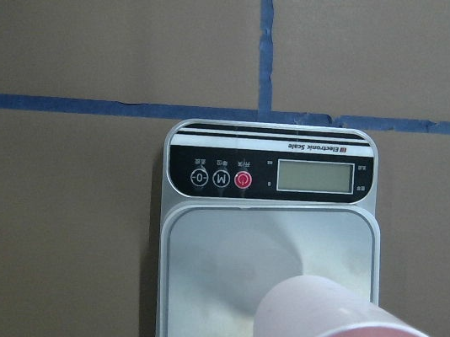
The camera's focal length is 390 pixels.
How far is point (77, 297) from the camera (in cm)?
27.1
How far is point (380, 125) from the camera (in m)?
0.294
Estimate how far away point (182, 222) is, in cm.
24.6
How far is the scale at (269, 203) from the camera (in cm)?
25.5
